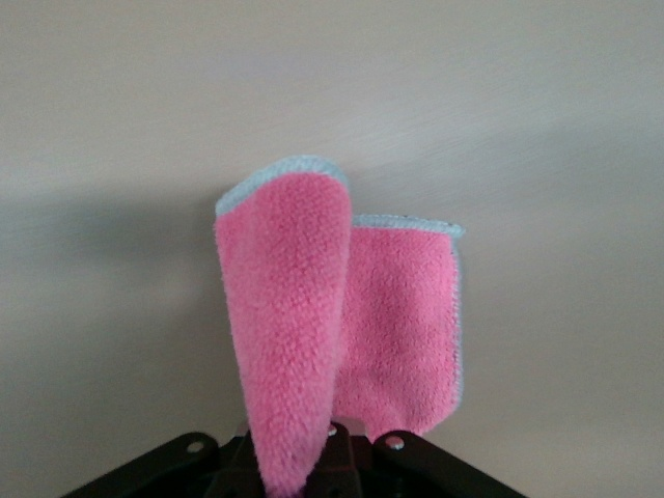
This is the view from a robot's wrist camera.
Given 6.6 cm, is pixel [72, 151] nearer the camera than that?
no

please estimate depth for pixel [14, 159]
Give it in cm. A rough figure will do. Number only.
15

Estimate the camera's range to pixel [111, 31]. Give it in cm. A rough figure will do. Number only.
15

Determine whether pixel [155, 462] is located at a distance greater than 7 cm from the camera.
yes

